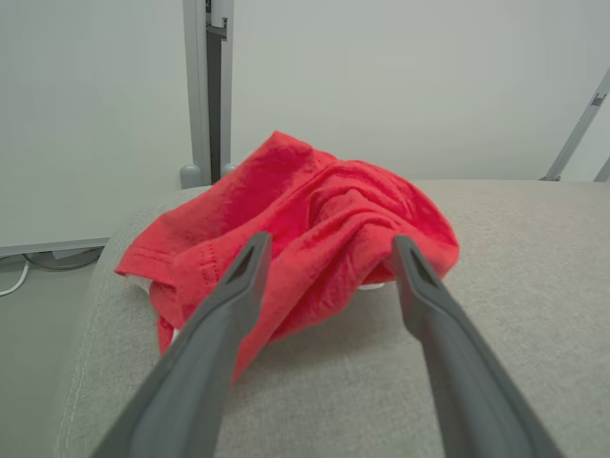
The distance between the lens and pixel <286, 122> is 63.6 centimeters.
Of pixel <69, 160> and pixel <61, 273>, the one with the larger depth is pixel <61, 273>.
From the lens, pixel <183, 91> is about 55.5 centimeters away.
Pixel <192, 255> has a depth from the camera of 18.9 centimeters.
